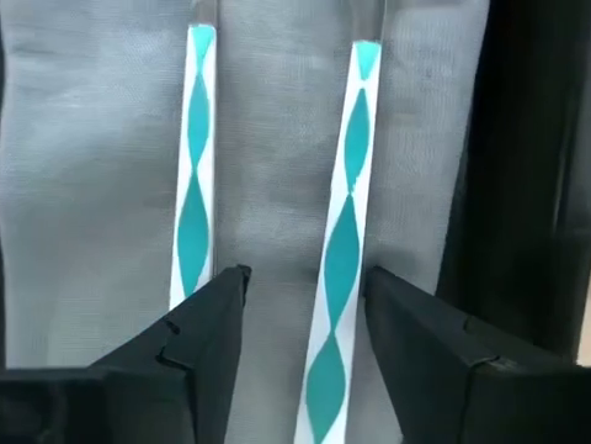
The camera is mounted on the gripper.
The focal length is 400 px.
In the gripper's forward direction, the gap from the tips to the grey napkin located at column 95, row 49 measures 1 in.
Going by the hand-eye camera, the hand must shift toward the patterned-handle knife located at column 193, row 226 up.
The left/right displacement of the grey napkin located at column 95, row 49 relative to the tool tip is 2 in to the left.
